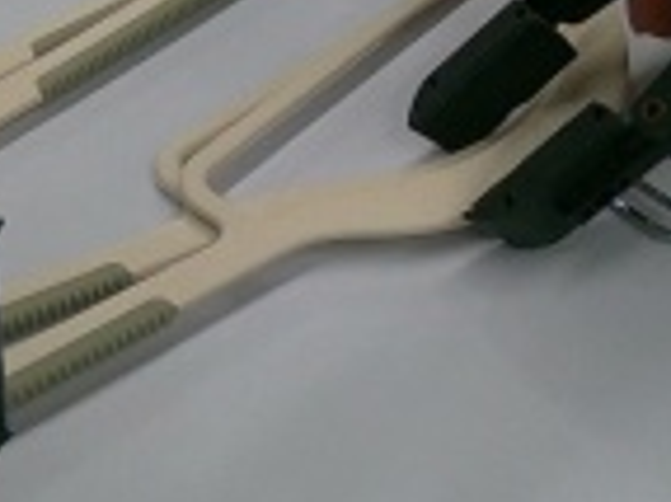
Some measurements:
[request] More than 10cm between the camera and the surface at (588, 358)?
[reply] yes
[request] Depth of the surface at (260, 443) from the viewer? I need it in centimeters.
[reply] ~20.4cm
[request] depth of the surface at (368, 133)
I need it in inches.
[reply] ~10.3in
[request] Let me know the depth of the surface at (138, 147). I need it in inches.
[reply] ~10.0in
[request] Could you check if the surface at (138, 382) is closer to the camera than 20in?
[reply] yes
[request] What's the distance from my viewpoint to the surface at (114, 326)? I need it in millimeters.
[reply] ~217mm
